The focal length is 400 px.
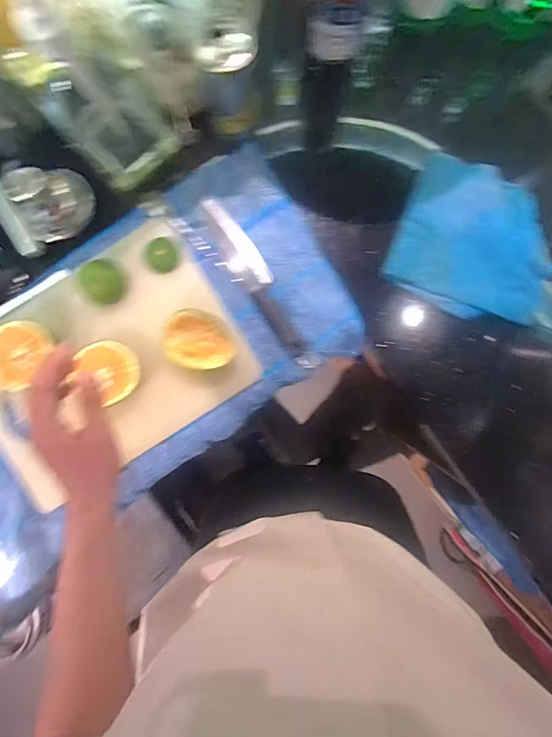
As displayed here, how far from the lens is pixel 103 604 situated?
341 millimetres

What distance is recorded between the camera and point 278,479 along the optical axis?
4.391 ft

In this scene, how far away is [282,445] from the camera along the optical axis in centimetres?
135.3

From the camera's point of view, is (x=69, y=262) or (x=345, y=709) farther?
(x=69, y=262)

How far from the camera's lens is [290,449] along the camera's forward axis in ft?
4.454

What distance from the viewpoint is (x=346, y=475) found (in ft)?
4.384

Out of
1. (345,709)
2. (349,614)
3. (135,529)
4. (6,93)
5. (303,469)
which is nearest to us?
(345,709)

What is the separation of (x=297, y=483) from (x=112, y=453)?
3.418 ft

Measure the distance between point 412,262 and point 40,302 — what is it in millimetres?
485

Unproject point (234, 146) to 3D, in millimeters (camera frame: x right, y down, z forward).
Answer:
(-54, -288, 523)

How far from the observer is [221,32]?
1.264ft

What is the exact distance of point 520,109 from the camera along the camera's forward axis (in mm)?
654

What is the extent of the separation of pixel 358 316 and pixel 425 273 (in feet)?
0.343

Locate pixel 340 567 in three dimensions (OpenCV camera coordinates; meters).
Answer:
(0.054, 0.165, 0.334)

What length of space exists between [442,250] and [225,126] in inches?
12.80

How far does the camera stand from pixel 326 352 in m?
0.540

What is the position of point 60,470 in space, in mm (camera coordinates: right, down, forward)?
(-195, 92, 366)

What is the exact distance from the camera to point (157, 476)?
55.7cm

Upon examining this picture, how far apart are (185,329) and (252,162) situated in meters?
0.242

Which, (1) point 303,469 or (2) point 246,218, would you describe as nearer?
(2) point 246,218

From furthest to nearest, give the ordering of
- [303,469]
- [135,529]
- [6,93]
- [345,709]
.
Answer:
[303,469] > [135,529] > [6,93] > [345,709]

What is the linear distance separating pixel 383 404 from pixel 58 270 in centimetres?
102.5

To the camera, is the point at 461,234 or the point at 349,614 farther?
the point at 461,234
